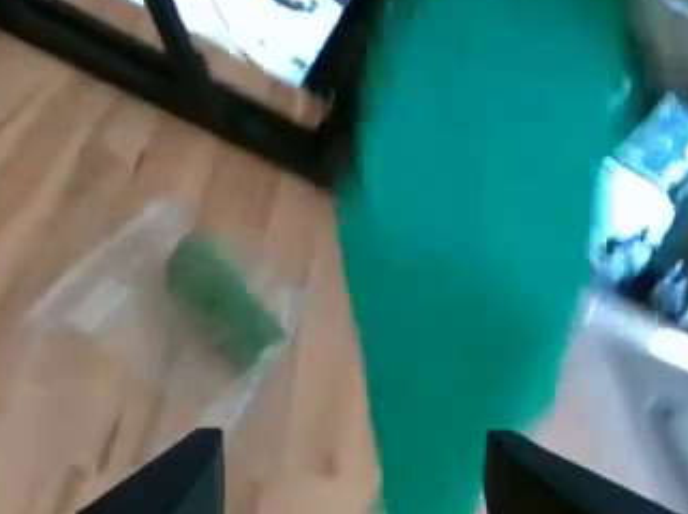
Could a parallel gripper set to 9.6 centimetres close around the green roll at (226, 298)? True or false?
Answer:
True.
